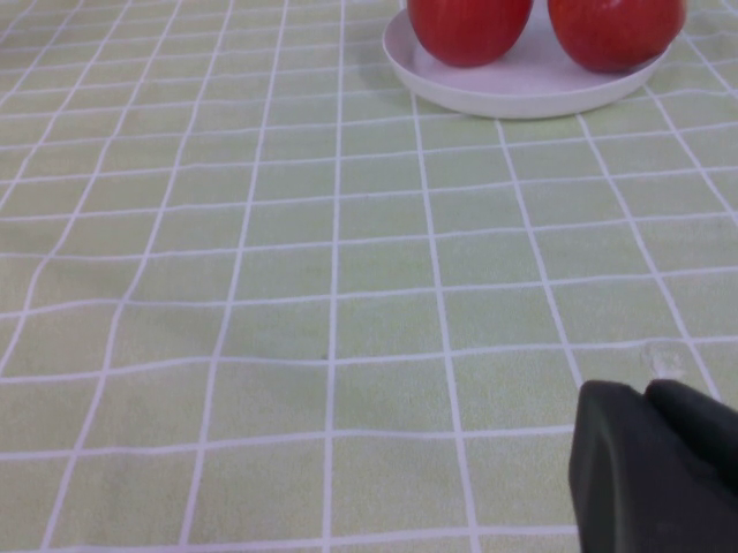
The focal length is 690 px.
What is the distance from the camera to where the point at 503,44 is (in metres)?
0.477

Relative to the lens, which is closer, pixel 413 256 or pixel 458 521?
pixel 458 521

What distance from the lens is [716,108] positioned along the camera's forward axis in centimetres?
43.7

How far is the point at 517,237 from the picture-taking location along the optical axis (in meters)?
0.366

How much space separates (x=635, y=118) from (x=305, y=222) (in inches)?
8.63

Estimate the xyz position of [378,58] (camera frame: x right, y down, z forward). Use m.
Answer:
(0.011, -0.180, 0.553)

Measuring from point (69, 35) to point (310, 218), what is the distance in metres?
0.422

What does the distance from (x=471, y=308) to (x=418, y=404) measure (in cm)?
6.2

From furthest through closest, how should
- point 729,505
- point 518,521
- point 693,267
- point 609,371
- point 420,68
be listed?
point 420,68 > point 693,267 > point 609,371 > point 518,521 > point 729,505

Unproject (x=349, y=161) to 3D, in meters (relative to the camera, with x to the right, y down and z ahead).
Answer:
(-0.009, -0.079, 0.443)

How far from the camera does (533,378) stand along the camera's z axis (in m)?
0.295

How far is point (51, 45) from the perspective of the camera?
2.162 feet

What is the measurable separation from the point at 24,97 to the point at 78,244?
24.2cm

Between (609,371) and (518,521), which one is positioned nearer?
(518,521)

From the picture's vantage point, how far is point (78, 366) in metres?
0.331

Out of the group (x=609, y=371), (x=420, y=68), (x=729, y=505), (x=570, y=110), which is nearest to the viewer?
(x=729, y=505)

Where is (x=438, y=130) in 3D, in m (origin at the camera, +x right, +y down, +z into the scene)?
(0.049, -0.102, 0.458)

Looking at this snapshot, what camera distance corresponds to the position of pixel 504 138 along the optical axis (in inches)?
17.35

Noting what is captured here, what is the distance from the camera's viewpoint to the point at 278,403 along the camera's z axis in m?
0.300

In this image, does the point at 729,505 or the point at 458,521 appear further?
the point at 458,521

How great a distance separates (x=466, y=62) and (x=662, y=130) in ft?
0.466

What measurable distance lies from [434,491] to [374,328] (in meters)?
0.090

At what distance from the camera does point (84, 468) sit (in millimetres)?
287
